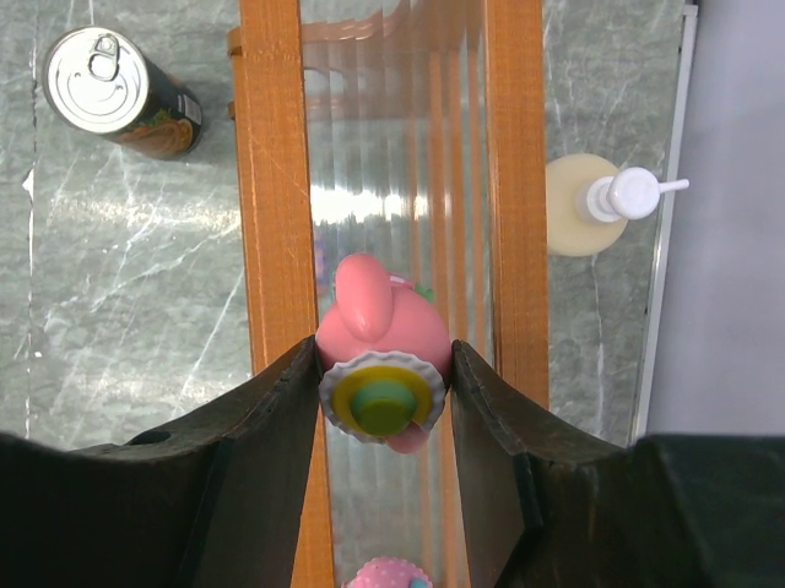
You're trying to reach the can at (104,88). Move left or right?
left
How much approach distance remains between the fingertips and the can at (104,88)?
24.5 cm
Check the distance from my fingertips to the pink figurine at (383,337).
1.9 cm
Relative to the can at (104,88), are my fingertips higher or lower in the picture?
lower
